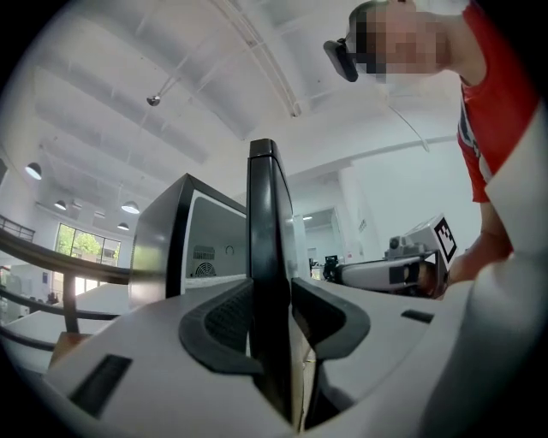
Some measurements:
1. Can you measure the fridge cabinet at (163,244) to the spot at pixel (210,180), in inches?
It comes to 119.3 inches.
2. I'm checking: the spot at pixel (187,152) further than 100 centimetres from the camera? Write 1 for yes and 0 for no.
1
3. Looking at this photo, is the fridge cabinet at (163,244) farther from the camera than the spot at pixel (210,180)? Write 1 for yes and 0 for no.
0
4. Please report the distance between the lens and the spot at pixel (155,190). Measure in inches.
Approximately 157.9 inches.
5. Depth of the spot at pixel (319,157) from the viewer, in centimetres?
I'd say 156.0 centimetres.
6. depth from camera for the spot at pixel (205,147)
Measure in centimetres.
284.7 centimetres from the camera.
